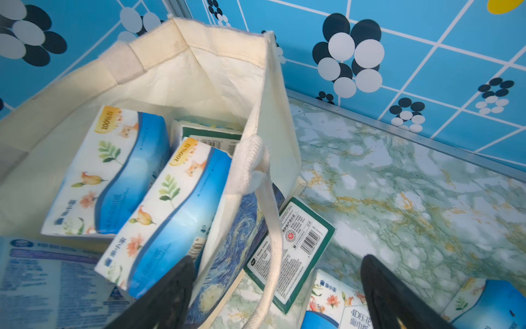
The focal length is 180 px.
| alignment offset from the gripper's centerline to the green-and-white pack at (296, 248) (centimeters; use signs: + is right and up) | 4, -16 |
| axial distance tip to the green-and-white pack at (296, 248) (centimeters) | 14 |
